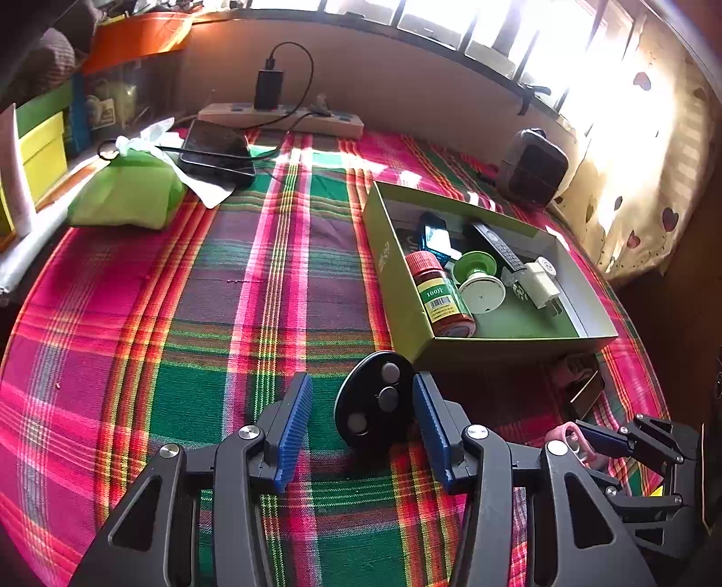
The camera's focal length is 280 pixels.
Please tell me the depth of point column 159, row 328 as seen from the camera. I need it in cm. Maybe 12.1 cm.
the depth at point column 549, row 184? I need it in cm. Estimated at 36.2 cm.
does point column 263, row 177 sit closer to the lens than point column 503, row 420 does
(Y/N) N
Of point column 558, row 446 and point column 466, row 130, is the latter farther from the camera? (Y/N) Y
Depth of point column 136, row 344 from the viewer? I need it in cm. It's 11.1 cm away.
